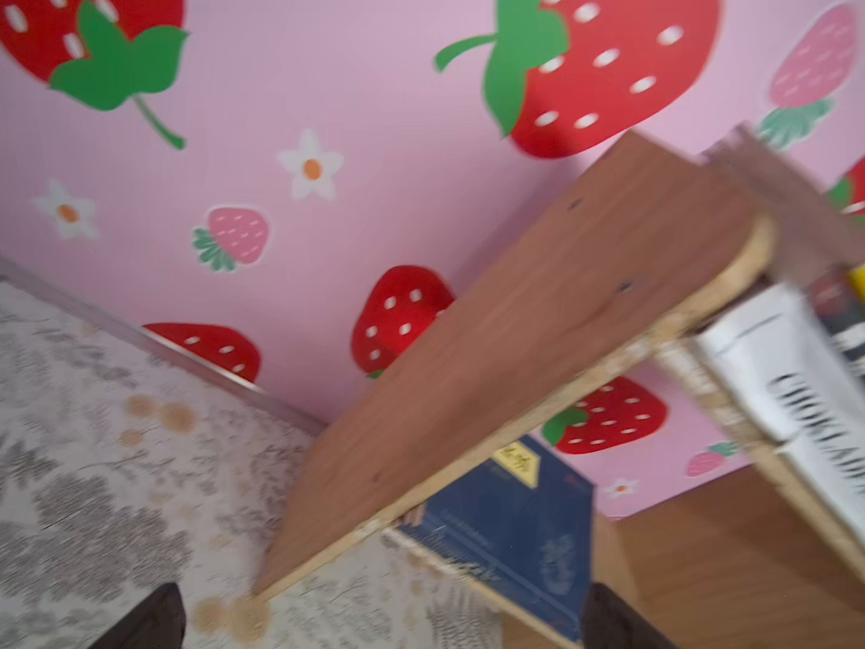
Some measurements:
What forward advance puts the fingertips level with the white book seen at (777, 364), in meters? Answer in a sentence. Moving straight along its axis, the tool tip reaches the level of the white book seen at (777, 364) after 0.100 meters.
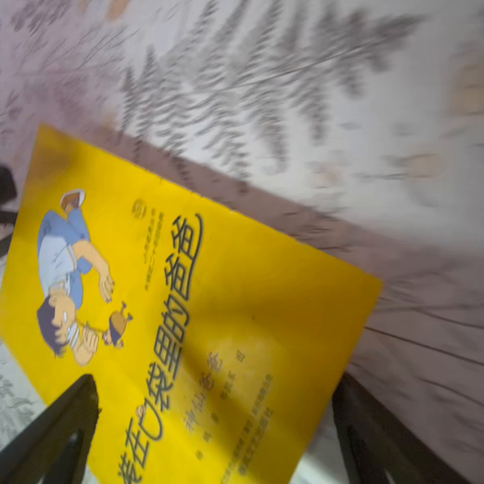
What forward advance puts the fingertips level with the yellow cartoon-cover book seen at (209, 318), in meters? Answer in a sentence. Moving straight along its axis, the tool tip reaches the level of the yellow cartoon-cover book seen at (209, 318) after 0.022 meters.
